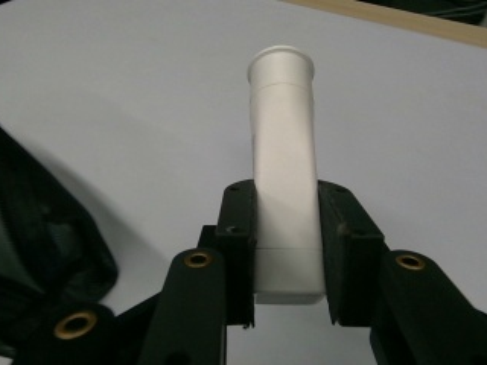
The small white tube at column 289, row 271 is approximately 2 cm in width.
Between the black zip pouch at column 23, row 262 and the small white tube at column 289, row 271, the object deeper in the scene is the black zip pouch.
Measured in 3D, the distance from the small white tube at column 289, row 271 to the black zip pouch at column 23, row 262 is 12 cm.
